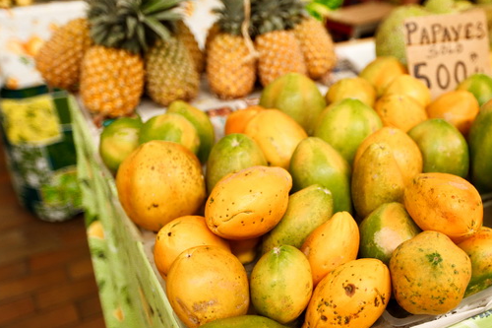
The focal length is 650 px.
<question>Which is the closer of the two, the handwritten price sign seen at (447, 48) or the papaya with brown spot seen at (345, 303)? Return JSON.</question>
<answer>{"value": "papaya with brown spot"}</answer>
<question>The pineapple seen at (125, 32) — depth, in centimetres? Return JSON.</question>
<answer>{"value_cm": 121.1}</answer>
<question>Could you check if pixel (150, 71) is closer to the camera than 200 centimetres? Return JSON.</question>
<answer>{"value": true}</answer>
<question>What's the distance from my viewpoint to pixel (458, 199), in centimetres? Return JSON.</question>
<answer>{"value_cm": 79.7}</answer>
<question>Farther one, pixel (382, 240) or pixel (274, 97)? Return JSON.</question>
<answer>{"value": "pixel (274, 97)"}</answer>
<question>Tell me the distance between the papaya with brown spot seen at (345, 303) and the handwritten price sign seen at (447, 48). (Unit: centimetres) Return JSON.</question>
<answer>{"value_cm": 62.7}</answer>
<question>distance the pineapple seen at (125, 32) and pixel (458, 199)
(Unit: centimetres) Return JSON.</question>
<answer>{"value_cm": 73.8}</answer>
